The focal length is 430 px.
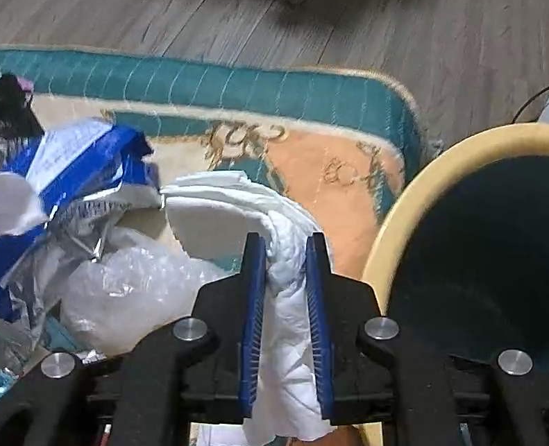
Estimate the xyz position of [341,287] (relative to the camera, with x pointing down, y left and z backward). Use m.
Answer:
(0.016, -0.016, -0.101)

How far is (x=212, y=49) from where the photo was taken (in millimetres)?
618

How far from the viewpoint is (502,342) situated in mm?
415

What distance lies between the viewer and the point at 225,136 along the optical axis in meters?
0.271

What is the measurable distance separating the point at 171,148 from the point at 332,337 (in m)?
0.218

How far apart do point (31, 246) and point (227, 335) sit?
15.4cm

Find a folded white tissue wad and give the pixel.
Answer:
(284,317)

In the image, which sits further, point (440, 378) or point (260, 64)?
point (260, 64)

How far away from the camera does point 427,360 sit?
0.074 metres

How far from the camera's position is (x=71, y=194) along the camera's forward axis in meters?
0.210

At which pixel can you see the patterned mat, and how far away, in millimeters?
(312, 164), 261 millimeters

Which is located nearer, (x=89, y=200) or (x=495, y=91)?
(x=89, y=200)

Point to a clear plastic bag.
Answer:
(132, 296)

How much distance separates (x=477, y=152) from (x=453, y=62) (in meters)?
0.437

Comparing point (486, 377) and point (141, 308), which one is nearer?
point (486, 377)

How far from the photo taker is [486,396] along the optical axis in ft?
0.228

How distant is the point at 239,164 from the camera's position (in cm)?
26.5

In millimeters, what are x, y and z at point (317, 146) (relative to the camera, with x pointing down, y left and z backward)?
(-48, -27, -264)

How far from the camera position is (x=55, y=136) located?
0.743 ft

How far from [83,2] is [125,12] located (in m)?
0.117
